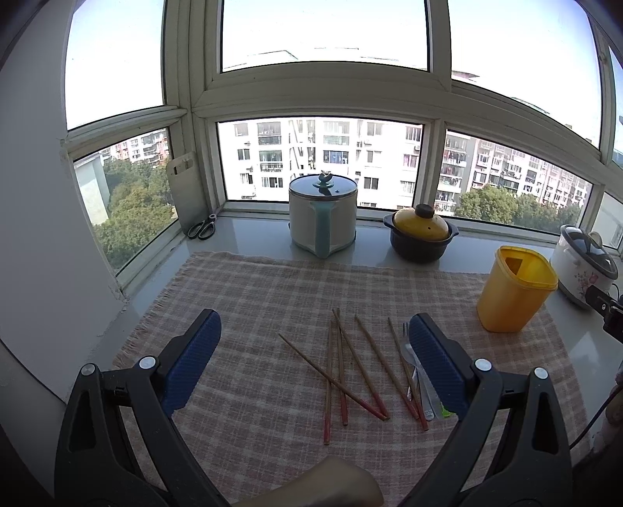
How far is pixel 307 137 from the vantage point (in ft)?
2.148

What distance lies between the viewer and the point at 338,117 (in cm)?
60.4

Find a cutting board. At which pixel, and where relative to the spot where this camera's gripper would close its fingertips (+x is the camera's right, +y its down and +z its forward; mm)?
(187, 187), offset (-381, -213, 516)

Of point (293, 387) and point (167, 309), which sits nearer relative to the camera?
point (293, 387)

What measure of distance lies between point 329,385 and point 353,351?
70 millimetres

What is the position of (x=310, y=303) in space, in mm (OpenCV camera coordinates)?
(-3, 110, 451)

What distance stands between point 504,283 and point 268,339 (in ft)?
1.370

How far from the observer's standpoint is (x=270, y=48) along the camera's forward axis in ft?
1.593

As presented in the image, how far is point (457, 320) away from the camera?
0.391m

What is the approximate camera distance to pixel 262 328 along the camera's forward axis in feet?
1.313

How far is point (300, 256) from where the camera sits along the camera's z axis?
0.583 meters

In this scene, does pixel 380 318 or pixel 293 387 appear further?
pixel 380 318

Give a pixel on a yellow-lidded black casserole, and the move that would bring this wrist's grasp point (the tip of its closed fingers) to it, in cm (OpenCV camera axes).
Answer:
(421, 238), offset (24.7, -5.3, 37.6)

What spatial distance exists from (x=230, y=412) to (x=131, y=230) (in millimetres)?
526

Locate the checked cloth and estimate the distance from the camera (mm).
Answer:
(272,296), 467 mm

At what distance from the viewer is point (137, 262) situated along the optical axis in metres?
0.516

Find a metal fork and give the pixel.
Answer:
(409,351)

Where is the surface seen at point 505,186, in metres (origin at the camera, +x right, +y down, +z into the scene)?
(0.648, -0.200, 0.595)

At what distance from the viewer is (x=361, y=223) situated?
71.7cm

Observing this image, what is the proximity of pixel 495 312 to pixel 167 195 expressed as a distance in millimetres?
888

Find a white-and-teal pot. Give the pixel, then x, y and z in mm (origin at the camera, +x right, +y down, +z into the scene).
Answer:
(322, 218), at (22, -57, 489)

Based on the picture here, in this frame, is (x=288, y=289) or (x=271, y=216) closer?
(x=288, y=289)
